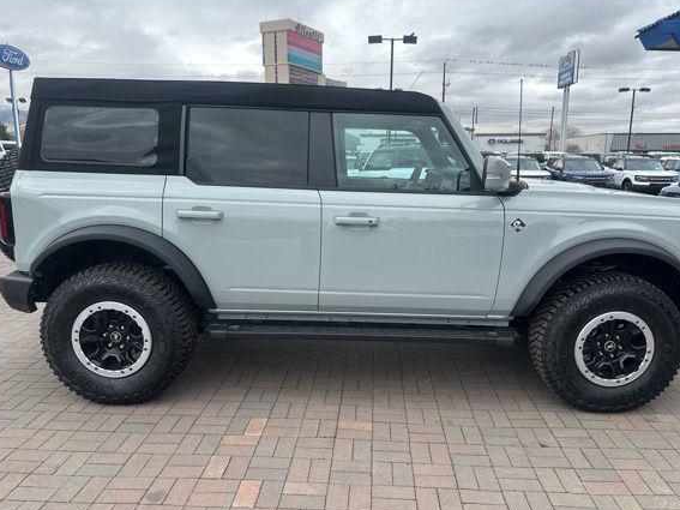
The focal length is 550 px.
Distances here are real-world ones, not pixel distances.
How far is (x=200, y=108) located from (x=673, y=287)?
332 cm

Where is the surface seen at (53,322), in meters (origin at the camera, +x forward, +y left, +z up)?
(3.50, 1.78, -0.42)

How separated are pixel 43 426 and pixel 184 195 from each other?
1.63 m

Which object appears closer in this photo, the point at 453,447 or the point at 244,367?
the point at 453,447

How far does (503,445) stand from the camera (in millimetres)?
3148

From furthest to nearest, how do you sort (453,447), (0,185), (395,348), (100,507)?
(395,348)
(0,185)
(453,447)
(100,507)

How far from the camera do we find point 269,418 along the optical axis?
348cm

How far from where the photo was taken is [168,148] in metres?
3.51

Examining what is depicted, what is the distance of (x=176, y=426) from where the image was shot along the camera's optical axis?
3377mm

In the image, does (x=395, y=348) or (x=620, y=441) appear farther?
(x=395, y=348)

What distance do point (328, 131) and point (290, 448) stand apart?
1.92 m

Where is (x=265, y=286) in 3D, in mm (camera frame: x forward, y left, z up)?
(3508, 468, -196)

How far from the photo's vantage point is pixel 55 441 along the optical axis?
10.6 ft

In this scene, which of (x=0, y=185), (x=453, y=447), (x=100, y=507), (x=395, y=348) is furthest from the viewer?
(x=395, y=348)

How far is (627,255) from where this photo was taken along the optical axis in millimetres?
3492

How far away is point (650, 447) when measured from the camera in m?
3.14

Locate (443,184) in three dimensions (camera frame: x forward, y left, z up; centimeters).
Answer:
(347, -65, 45)

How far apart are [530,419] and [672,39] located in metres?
9.66

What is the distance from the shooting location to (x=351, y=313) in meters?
3.59

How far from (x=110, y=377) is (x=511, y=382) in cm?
277

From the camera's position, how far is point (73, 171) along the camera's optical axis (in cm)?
351

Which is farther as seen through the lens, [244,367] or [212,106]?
[244,367]

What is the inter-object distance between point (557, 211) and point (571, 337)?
0.79 meters
